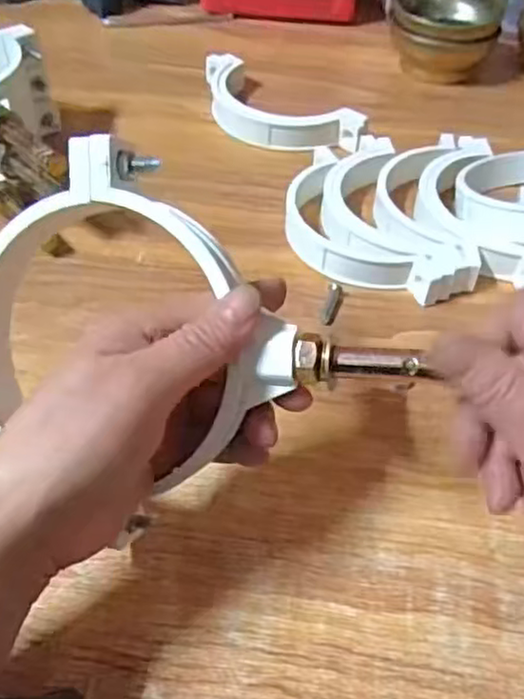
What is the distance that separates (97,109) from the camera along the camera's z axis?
1.821ft

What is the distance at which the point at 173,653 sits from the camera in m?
0.258

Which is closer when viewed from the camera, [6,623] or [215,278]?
[6,623]

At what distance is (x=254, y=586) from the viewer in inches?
10.90

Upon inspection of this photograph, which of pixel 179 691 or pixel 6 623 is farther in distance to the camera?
pixel 179 691

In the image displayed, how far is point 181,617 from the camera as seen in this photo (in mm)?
268

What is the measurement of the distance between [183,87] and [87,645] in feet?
1.575

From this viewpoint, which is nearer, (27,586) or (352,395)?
(27,586)

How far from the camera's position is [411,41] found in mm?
604

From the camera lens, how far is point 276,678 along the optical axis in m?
0.251

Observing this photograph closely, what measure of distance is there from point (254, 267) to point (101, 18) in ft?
1.334

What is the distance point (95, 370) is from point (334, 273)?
0.765 ft

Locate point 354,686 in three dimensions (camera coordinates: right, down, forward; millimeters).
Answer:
(35, 129, 249)

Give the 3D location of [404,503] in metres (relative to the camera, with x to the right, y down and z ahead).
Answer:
(0.066, 0.071, 0.308)

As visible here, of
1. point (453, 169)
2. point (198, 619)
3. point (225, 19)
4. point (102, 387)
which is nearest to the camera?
point (102, 387)

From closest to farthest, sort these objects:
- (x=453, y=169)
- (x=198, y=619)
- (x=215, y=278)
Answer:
(x=215, y=278), (x=198, y=619), (x=453, y=169)

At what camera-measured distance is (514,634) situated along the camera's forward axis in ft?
0.867

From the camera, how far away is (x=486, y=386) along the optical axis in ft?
0.677

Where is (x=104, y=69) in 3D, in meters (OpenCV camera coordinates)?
(-0.137, -0.242, 0.610)

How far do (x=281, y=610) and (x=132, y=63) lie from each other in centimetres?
52.1

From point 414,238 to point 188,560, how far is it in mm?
241

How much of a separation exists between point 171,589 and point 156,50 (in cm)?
52.6

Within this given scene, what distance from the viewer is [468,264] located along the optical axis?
398mm
